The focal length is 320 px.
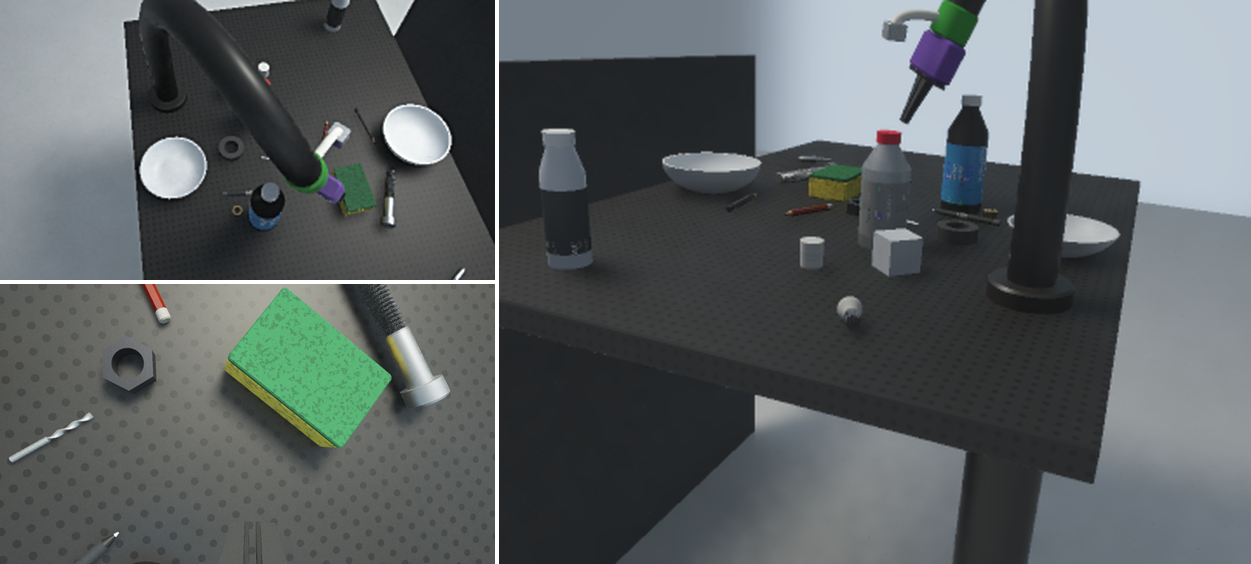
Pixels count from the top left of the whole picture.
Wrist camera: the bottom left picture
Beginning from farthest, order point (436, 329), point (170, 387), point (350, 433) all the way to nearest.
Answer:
1. point (436, 329)
2. point (170, 387)
3. point (350, 433)

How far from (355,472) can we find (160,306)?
7.52 inches

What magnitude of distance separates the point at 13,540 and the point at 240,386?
0.186m

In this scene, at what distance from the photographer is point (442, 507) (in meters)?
0.260

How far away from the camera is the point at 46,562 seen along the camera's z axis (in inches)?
8.50

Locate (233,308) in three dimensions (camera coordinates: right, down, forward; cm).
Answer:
(-1.0, -8.8, 24.4)

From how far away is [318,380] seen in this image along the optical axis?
8.36 inches

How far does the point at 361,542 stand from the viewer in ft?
0.815

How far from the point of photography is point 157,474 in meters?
0.229

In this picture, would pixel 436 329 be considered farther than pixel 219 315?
Yes

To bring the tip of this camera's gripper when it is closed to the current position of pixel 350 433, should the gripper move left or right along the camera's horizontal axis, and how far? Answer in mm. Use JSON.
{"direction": "right", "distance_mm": 67}

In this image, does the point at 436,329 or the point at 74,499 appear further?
the point at 436,329

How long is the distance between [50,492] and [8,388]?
0.252ft

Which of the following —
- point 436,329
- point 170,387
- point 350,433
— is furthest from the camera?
point 436,329

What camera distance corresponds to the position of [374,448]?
0.254 meters

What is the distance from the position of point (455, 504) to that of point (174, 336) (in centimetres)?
26.0

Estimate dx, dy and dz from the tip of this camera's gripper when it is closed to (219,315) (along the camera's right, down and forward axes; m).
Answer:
(-0.023, -0.121, 0.127)

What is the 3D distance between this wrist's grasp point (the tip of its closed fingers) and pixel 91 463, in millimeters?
155

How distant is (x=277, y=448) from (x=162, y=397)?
93 mm

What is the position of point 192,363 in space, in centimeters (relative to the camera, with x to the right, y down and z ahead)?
(-4.1, -4.5, 23.7)

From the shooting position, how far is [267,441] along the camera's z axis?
0.242 meters

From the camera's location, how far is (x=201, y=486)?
0.766 ft

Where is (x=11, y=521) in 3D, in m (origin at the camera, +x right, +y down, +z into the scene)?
(-0.157, 0.065, 0.214)

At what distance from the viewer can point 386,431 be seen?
25.6 centimetres

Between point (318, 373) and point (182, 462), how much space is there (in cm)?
11.5
